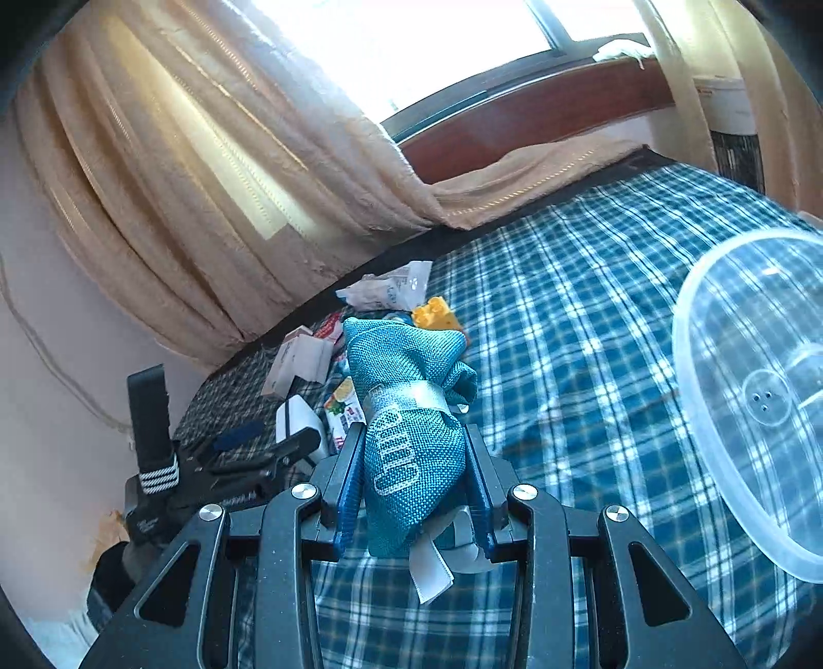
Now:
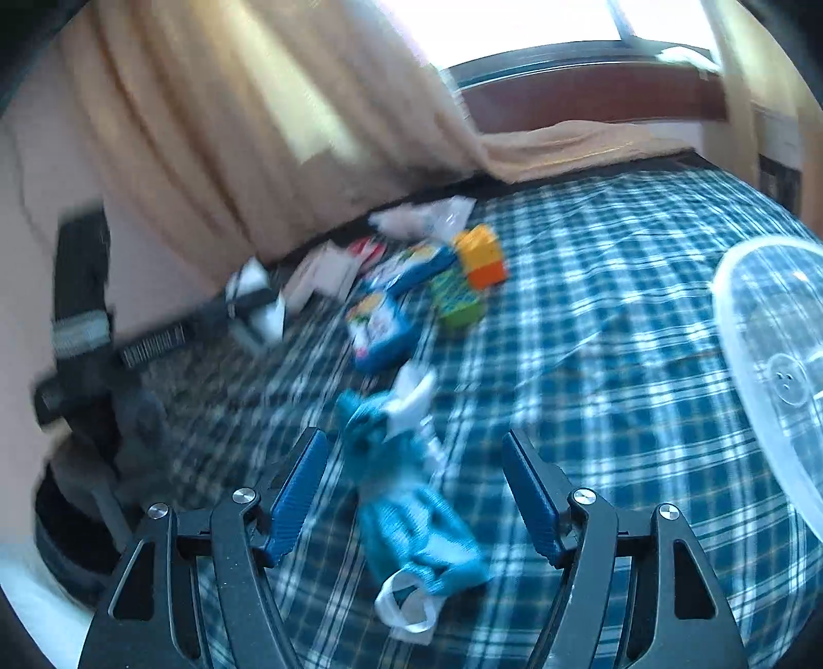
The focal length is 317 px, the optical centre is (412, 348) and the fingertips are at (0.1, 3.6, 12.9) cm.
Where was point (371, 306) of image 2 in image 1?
[346, 392]
